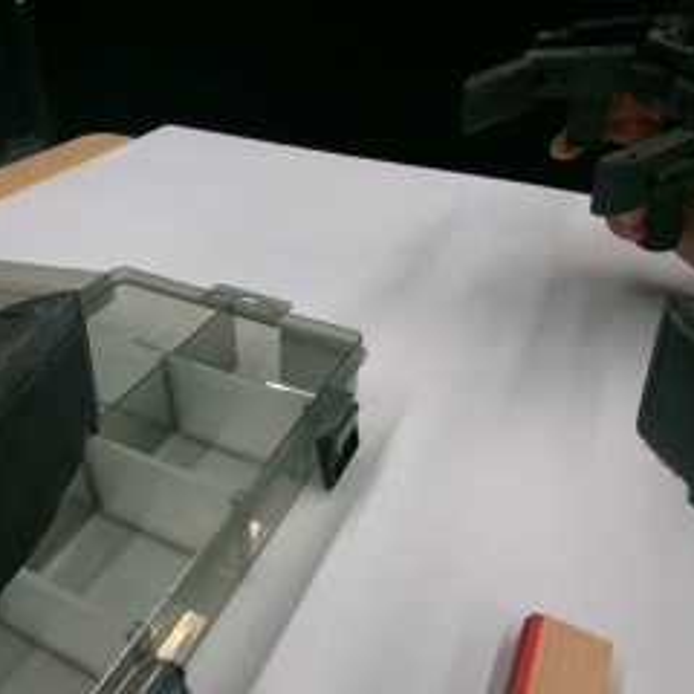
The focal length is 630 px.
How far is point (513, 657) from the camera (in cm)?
19.3
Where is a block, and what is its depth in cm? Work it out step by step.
Location: (559, 657)
Endpoints: (516, 653), (611, 653)
Size in pixels = 611 - 516 = 95 px
Physical size ~ 2.7 cm
Distance = focal length * physical size / size in pixels = 630 * 2.7 / 95 = 17.9 cm
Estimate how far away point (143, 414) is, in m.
0.244
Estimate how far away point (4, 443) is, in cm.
6.5
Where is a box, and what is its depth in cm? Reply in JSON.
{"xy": [189, 420], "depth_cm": 26.2}
